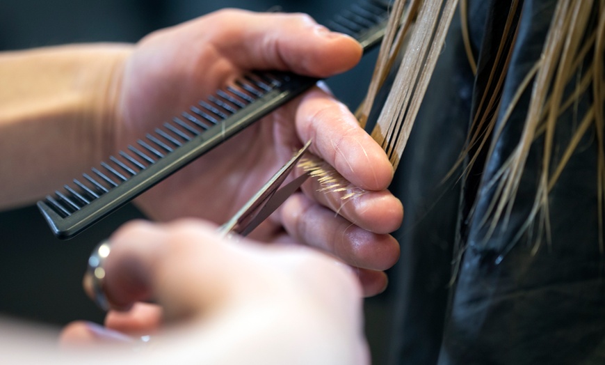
Q1. How much distance separates the camera from the scissors at [226, 230]? Tell me briefly.
A1. 35 centimetres, roughly.

Q2. Estimate the distance from the camera to the spot at [16, 105]. Tell me briefly.
A2. Looks like 55 centimetres.

Q3. Which is further into the scene, the spot at [247, 185] or the scissor blade at [261, 196]? Tell me briefly.
A3. The spot at [247, 185], by depth.

Q4. What depth does the camera see the spot at [599, 177] at? Tell me briefly.
A4. About 34 centimetres.

Q5. Give me the range from the camera to the spot at [587, 166]. Tell me briefly.
A5. About 34 centimetres.

